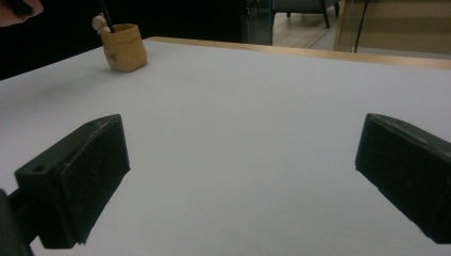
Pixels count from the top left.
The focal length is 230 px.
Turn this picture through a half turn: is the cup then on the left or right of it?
right
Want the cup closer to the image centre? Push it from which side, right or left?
left
